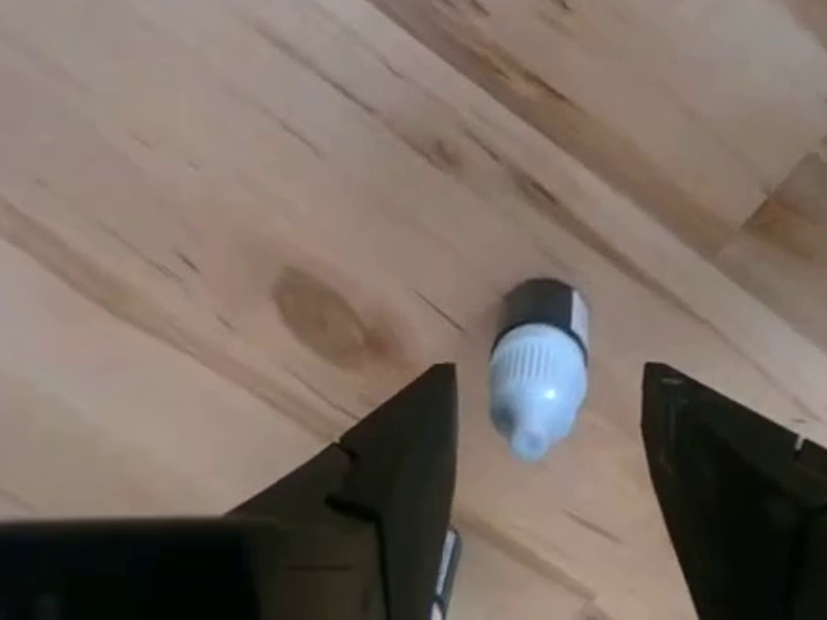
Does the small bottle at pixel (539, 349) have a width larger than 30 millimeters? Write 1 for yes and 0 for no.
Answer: 0
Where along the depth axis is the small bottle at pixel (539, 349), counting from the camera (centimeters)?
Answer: 10 centimeters
